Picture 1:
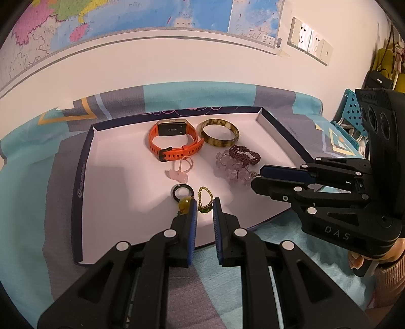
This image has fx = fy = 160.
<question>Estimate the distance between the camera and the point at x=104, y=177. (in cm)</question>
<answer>15.8</answer>
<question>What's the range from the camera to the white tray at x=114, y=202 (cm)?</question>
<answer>14.1</answer>
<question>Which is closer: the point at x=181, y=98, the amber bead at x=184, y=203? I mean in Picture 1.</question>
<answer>amber bead at x=184, y=203</answer>
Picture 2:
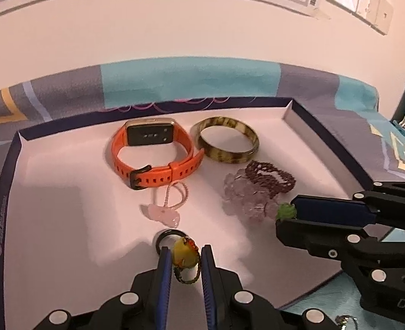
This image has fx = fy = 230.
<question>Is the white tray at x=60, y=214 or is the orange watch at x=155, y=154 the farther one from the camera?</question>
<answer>orange watch</answer>
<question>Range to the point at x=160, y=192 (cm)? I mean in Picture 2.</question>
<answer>16.8</answer>
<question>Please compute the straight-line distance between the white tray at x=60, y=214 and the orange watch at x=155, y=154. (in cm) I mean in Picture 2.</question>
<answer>9.1</answer>
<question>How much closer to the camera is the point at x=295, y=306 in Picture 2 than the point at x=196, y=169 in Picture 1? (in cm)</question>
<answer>6.6</answer>
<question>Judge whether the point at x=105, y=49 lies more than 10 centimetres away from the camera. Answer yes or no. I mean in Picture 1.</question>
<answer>Yes</answer>
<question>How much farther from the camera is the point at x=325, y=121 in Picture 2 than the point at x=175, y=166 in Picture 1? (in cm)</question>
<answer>11.4</answer>
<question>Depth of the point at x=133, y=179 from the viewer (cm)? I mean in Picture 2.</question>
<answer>15.9</answer>
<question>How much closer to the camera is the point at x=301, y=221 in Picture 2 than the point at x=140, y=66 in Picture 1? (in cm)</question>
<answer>10.0</answer>
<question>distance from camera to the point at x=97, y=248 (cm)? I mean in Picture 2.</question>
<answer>12.8</answer>
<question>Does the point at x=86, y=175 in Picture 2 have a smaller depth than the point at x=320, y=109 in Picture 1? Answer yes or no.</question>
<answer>Yes</answer>
